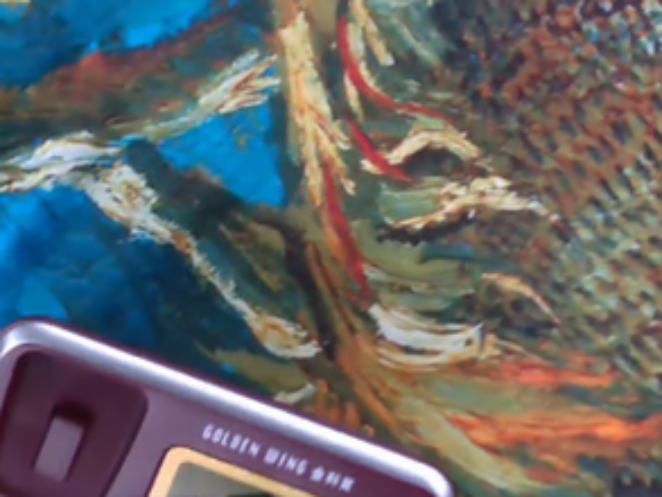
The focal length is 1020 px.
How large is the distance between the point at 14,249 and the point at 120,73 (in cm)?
8.0

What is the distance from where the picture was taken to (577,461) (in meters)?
0.432

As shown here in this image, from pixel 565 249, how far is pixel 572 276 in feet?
0.037

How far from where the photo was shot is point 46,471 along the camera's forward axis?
13.41 inches

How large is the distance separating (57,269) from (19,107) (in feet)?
0.214

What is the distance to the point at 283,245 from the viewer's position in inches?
16.04

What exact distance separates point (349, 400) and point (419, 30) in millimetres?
150

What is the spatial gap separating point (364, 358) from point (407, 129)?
0.305 ft

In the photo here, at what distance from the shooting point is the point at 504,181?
420 mm

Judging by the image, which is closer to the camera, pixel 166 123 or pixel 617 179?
pixel 166 123

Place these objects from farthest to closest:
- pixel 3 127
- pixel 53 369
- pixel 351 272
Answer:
pixel 351 272, pixel 3 127, pixel 53 369

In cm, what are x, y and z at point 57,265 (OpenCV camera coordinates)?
(-10.7, 0.7, 39.3)

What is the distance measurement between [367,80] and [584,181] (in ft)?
0.316

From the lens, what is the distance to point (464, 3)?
1.353 feet

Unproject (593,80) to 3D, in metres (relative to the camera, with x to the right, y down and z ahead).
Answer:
(0.103, -0.067, 0.423)

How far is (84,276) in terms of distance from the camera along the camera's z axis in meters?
0.395

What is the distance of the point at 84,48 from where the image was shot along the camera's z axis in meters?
0.387

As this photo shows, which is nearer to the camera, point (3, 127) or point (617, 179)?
point (3, 127)

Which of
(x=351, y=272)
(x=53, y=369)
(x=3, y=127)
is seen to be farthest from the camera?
(x=351, y=272)

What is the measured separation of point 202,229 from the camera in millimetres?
401

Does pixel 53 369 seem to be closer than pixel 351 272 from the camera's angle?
Yes

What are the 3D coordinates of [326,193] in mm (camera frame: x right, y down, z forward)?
(-2, -22, 409)

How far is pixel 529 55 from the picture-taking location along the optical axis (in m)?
0.418
